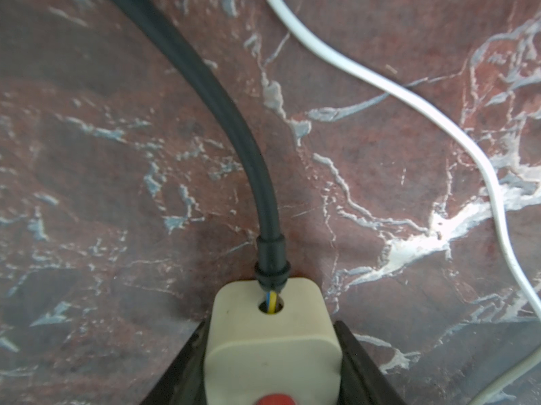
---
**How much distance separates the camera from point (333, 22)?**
7.4 centimetres

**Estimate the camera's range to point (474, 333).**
12.8 centimetres

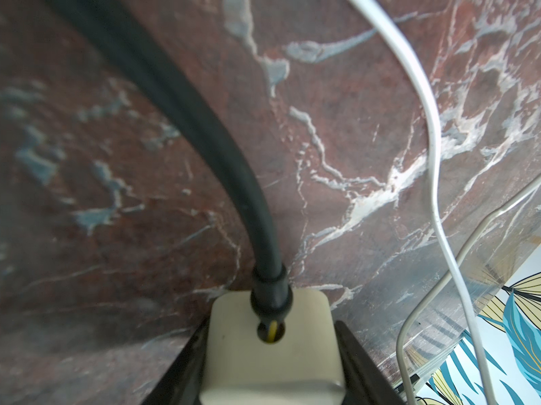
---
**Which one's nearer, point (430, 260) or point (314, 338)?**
point (314, 338)

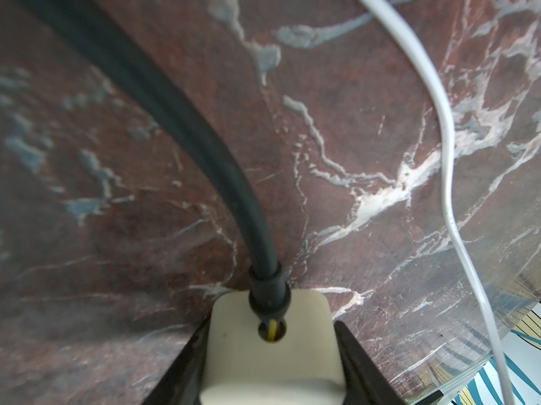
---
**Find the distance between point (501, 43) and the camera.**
8.4 centimetres

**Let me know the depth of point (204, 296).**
8.7 centimetres

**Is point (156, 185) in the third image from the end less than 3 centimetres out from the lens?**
no

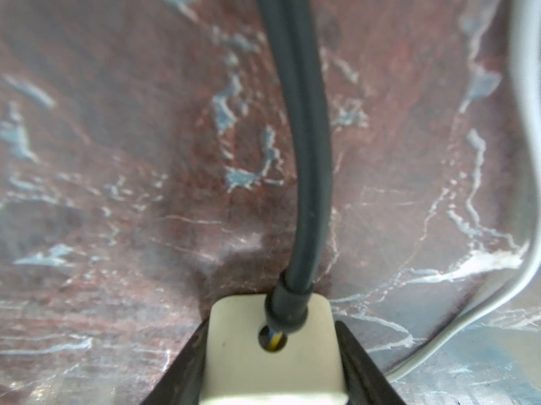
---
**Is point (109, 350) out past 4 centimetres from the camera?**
yes

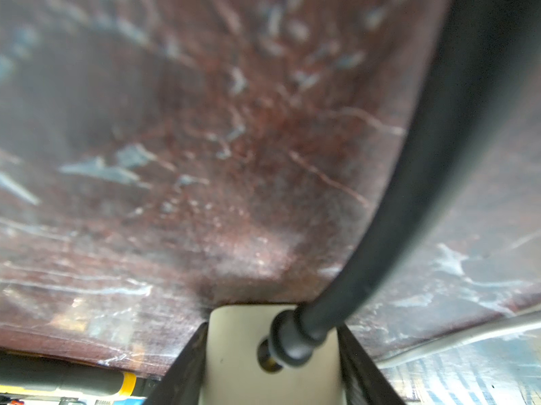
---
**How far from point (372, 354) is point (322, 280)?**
10.6 centimetres

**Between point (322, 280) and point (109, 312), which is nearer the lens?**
point (322, 280)

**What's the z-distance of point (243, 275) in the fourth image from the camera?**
7.9 centimetres

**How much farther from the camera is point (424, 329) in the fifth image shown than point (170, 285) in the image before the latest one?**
2.2 centimetres

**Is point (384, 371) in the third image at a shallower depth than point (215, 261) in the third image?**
no

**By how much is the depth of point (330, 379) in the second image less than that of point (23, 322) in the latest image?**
3.2 centimetres

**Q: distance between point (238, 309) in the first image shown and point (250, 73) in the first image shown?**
7.6 centimetres

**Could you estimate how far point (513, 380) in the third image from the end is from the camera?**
53.4 centimetres

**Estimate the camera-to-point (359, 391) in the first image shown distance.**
6.8 centimetres

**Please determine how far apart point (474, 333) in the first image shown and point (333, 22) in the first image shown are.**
16.5 centimetres

